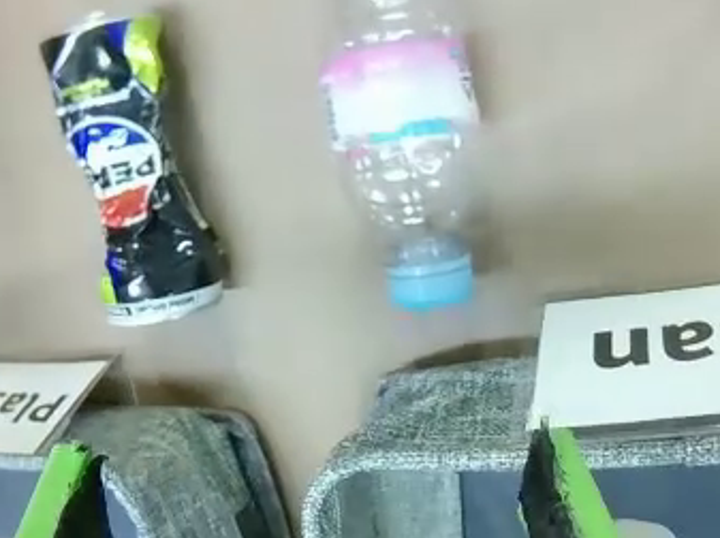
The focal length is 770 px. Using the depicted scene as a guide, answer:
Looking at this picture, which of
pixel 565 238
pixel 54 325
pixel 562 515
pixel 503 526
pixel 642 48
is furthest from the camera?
pixel 54 325

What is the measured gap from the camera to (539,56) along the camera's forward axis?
0.950ft

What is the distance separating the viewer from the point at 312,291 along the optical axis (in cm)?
34.4

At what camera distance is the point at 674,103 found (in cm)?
27.7

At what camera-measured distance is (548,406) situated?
0.253 metres

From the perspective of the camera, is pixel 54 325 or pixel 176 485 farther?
pixel 54 325

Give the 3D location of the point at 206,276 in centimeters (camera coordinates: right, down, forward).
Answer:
(-6.5, 0.3, 32.3)

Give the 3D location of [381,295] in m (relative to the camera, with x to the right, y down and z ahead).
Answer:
(0.009, 0.012, 0.334)

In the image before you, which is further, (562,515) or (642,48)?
(642,48)

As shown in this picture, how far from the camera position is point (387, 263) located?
0.967 ft

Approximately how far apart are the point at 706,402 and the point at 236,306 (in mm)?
214

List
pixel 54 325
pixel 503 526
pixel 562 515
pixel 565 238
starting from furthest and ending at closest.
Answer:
pixel 54 325 → pixel 503 526 → pixel 565 238 → pixel 562 515

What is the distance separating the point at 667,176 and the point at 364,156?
0.392 ft

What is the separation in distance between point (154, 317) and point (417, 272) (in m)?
0.114

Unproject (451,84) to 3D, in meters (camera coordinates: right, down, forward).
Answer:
(0.032, -0.063, 0.260)

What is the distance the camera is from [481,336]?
32.4cm

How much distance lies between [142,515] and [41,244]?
175 mm

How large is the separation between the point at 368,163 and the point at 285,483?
181mm

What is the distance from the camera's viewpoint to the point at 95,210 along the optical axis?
37.2 cm

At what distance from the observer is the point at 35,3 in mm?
356

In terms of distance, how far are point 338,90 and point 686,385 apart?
0.157m

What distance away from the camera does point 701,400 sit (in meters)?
0.233

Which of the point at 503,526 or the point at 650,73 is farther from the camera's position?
the point at 503,526
